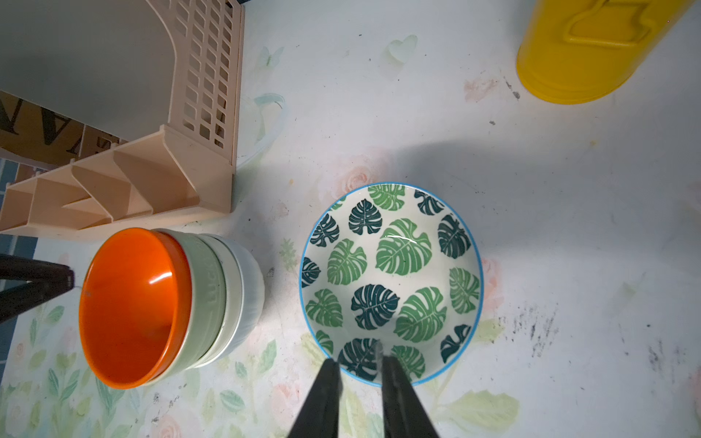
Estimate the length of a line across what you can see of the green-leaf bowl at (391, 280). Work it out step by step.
Physical size ≈ 12.2 cm
Opposite edges: (301, 299), (482, 271)
Size in the image = √((482 - 301)² + (299 - 271)²) = 183 px
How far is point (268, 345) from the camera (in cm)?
27.8
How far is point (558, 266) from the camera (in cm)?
20.5
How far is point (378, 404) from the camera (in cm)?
22.9
